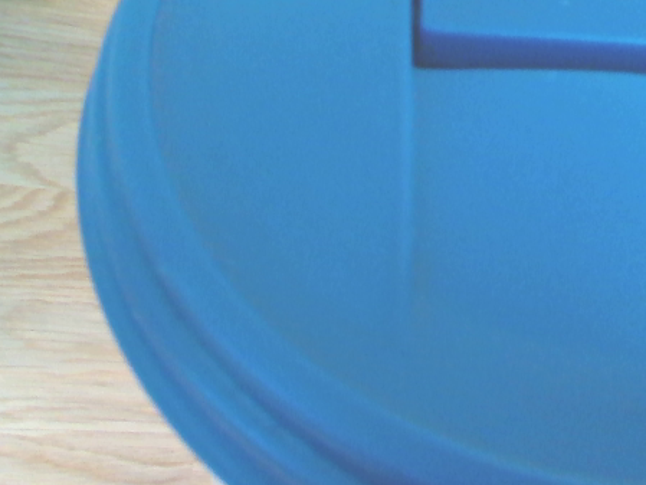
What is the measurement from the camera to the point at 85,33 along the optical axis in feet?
1.159

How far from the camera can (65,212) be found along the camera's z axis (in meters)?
0.313

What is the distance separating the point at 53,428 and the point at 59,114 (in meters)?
0.123

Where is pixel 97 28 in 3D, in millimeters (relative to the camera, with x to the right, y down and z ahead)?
(-91, -86, 355)

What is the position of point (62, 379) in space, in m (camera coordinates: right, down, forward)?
(-0.084, 0.044, 0.283)

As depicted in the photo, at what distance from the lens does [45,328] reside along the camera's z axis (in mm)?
291

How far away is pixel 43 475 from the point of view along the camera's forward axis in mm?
267

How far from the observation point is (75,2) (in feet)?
1.184

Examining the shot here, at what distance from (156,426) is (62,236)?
0.258 ft

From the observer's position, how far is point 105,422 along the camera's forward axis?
27.6cm

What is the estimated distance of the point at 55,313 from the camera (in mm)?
294

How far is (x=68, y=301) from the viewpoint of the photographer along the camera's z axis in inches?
11.67

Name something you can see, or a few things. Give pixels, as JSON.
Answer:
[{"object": "dark blue lid", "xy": [440, 272]}]

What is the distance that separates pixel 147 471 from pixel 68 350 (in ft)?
0.162
